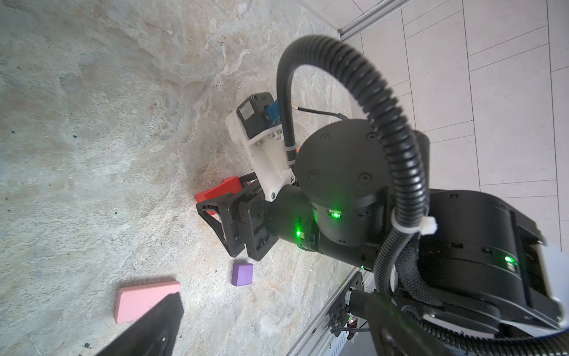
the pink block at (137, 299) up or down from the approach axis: down
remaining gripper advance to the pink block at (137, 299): 8.2 cm
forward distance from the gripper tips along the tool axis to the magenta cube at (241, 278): 15.8 cm
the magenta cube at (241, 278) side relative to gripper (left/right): left
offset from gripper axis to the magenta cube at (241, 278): left by 4.8 cm, down by 16.6 cm
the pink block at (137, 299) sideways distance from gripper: left by 14.6 cm
